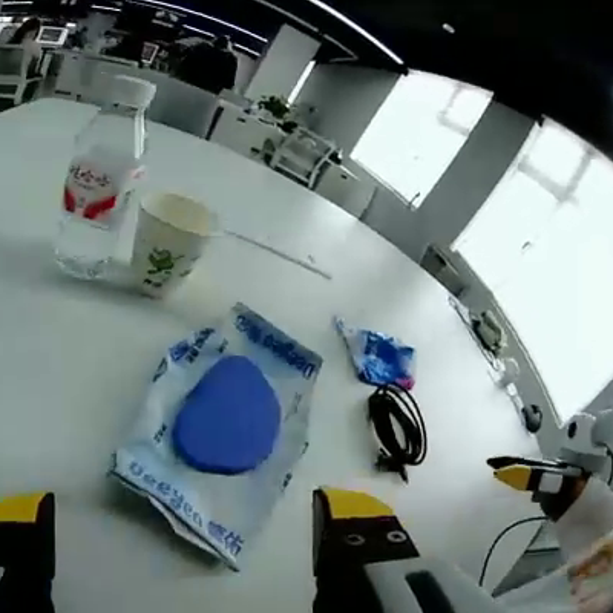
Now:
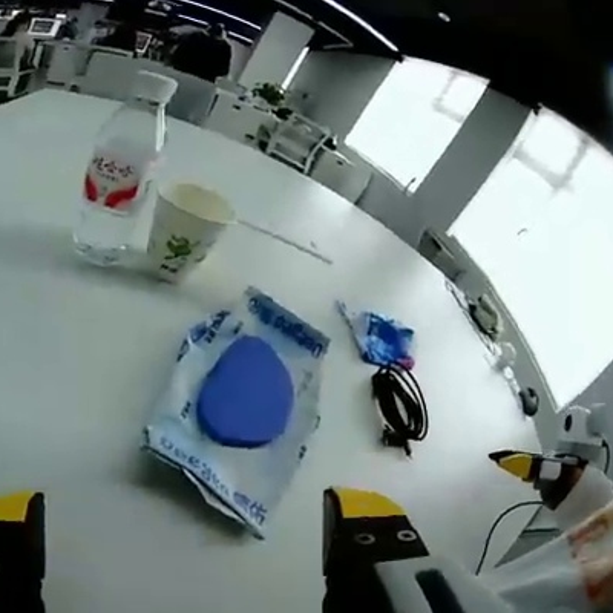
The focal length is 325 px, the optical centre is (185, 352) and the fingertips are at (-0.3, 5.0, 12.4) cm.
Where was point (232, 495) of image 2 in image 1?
[206, 525]
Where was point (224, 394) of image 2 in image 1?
[204, 417]
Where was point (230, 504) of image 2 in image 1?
[202, 535]
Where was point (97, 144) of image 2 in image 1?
[79, 153]
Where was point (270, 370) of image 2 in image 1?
[256, 391]
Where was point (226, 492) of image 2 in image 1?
[198, 522]
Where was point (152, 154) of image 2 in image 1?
[132, 162]
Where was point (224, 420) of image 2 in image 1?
[202, 445]
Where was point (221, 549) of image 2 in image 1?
[193, 581]
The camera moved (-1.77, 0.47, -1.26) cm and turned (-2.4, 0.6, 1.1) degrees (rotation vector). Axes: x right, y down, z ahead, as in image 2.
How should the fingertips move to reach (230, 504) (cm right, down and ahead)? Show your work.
Same point in image 1: (202, 535)
Lens distortion: too large to triangulate
Depth ~ 18.3 cm
Right of the camera ~ 2.8 cm
Down from the camera ~ 9.4 cm
From the fingertips = (right, down, depth) - fingertips = (2.8, 9.4, 18.3) - (-0.3, 5.0, 12.4) = (3.1, 4.4, 5.9) cm
Between the fingers? no
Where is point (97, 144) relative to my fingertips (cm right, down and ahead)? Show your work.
Same point in image 1: (79, 153)
Lens distortion: too large to triangulate
Depth ~ 20.0 cm
Right of the camera ~ -6.5 cm
Down from the camera ~ -15.5 cm
From the fingertips = (right, down, depth) - fingertips = (-6.5, -15.5, 20.0) - (-0.3, 5.0, 12.4) = (-6.2, -20.5, 7.6) cm
Between the fingers? no
